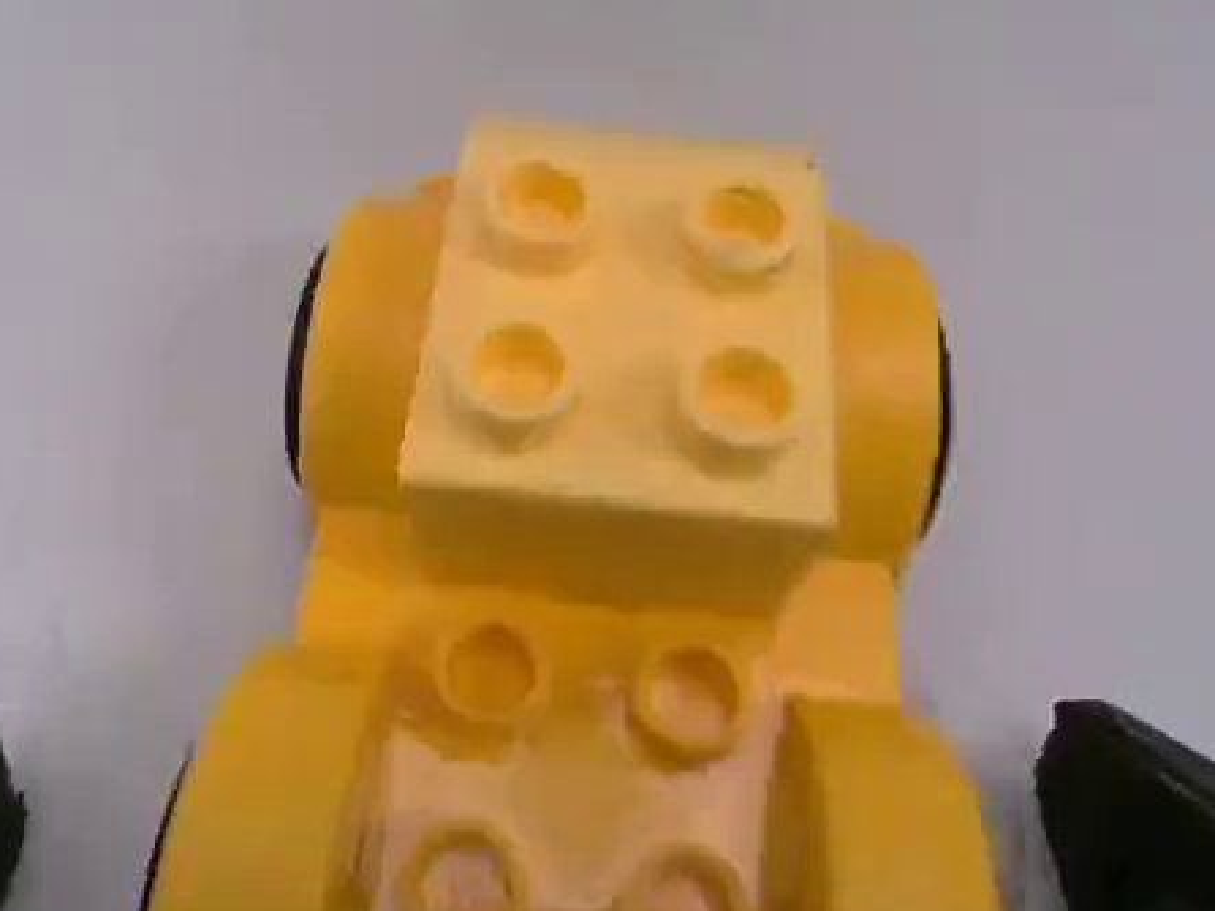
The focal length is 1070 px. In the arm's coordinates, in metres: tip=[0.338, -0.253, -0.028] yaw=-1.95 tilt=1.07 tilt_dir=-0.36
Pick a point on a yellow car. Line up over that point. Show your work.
Yellow car: pixel (289, 877)
Spot straight below the gripper: (531, 765)
Gap right in the picture ≈ -0.015 m
Gap up in the picture ≈ -0.014 m
Picture right, in the arm's axes = (cos(yaw), sin(yaw)) = (cos(-1.95), sin(-1.95)) = (-0.370, -0.929)
Picture up, in the arm's axes = (-sin(yaw), cos(yaw)) = (0.929, -0.370)
Move = gap right × picture right + gap up × picture up = -0.015 × (-0.370, -0.929) + (-0.014) × (0.929, -0.370) = (-0.007, 0.019) m
New position = tip + move = (0.338, -0.253) + (-0.007, 0.019) = (0.331, -0.234) m
Distance to move = √((-0.007)² + 0.019²) = 0.02025 m
Lined up already (within 0.02 m)? 0.02025 ≥ 0.02, so no
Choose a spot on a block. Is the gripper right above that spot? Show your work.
Block: pixel (626, 333)
Spot straight below the gripper: (531, 765)
Gap right in the picture ≈ 0.009 m
Gap up in the picture ≈ 0.024 m
Picture right, in the arm's axes = (cos(yaw), sin(yaw)) = (cos(-1.95), sin(-1.95)) = (-0.370, -0.929)
Picture up, in the arm's axes = (-sin(yaw), cos(yaw)) = (0.929, -0.370)
Move = gap right × picture right + gap up × picture up = 0.009 × (-0.370, -0.929) + 0.024 × (0.929, -0.370) = (0.019, -0.017) m
New position = tip + move = (0.338, -0.253) + (0.019, -0.017) = (0.357, -0.270) m
Distance to move = √(0.019² + (-0.017)²) = 0.025 m
Lined up (within 0.02 m)? 0.025 ≥ 0.02, so no
